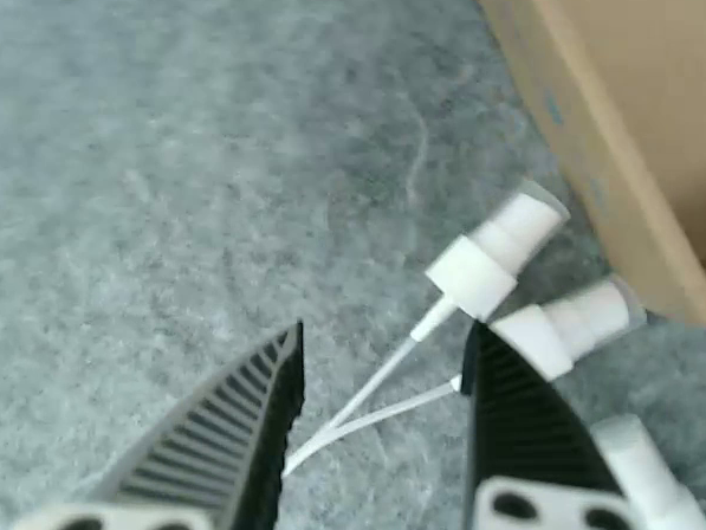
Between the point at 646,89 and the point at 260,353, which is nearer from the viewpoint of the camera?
the point at 260,353

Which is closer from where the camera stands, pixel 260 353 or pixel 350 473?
pixel 260 353

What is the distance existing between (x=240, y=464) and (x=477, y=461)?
0.123 ft

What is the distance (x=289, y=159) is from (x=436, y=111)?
57mm

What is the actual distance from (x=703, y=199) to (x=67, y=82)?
9.18 inches

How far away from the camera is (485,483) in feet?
0.26

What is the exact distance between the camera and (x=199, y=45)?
7.94 inches

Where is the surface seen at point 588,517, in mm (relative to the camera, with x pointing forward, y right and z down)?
(75, 33, 35)

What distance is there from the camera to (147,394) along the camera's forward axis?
0.20m

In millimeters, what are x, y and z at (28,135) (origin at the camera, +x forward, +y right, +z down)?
(210, -126, -50)

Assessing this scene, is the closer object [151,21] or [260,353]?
[260,353]

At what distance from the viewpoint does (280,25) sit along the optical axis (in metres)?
0.20

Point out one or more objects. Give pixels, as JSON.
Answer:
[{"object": "cardboard box", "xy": [624, 123]}]

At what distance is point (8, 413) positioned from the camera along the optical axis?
8.56 inches

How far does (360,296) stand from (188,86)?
102 mm

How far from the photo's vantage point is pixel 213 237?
20.0 centimetres

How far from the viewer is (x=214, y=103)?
0.20 metres

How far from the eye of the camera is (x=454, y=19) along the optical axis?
0.20 meters
